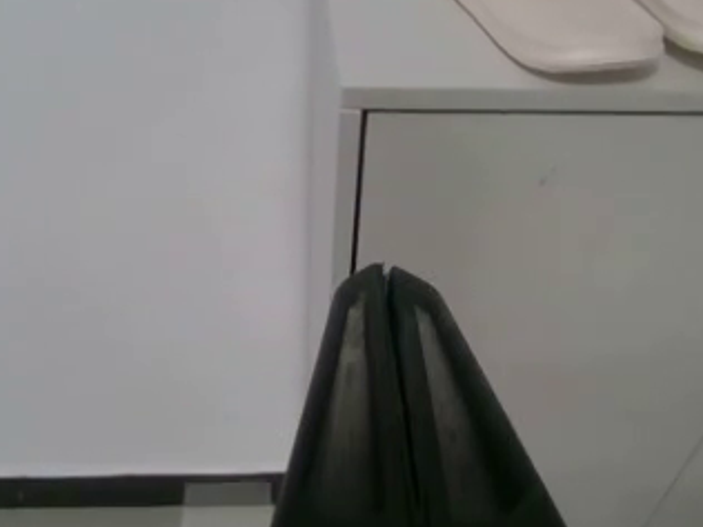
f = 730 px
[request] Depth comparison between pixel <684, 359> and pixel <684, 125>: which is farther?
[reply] Pixel <684, 359>
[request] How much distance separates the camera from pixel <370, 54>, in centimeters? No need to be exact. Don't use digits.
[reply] Twenty-seven centimetres
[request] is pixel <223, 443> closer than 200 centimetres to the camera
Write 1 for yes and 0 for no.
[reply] 1
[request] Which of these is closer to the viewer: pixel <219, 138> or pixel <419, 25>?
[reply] Pixel <419, 25>
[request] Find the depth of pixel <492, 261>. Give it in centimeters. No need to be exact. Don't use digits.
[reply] Thirty-one centimetres
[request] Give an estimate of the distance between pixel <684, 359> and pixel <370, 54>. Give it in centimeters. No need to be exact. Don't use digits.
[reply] Twenty-three centimetres
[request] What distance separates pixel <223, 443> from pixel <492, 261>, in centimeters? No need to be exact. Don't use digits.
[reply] Fifty-three centimetres
